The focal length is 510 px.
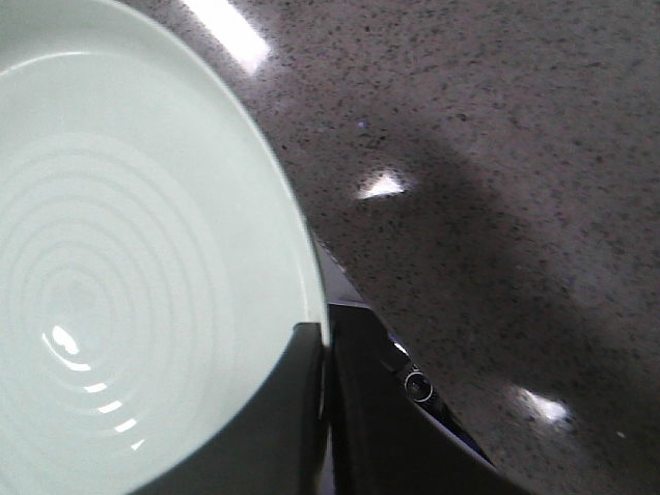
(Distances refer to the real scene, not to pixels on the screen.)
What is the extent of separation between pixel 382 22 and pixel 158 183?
7.20 inches

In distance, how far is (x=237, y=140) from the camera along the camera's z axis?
5.29 inches

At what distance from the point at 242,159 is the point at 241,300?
0.038 m

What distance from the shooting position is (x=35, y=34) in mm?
144

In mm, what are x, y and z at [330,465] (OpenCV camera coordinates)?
(0, 47, 112)

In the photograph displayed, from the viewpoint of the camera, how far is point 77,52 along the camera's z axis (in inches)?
5.72

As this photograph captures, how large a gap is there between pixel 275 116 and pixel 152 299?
177 millimetres

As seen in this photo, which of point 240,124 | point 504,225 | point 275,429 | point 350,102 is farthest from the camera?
point 350,102

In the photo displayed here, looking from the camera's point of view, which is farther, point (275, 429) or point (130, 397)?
point (130, 397)

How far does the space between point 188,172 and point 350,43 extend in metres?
0.176

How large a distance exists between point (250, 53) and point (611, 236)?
223mm

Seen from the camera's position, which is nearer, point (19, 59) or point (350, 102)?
point (19, 59)

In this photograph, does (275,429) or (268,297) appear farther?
(268,297)

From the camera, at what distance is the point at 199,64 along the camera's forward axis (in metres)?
0.133

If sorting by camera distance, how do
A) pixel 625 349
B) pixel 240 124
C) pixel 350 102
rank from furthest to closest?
pixel 350 102, pixel 625 349, pixel 240 124

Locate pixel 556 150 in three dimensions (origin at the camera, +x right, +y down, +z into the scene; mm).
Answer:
(101, -43, 228)

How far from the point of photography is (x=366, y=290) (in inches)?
10.27

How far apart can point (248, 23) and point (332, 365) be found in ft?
0.890

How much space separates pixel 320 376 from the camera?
93 mm

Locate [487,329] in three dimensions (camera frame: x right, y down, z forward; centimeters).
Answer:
(7.1, 3.7, 23.3)

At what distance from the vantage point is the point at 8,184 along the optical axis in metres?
0.158

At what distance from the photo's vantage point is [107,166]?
0.147 m

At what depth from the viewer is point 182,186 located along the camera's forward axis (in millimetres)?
141
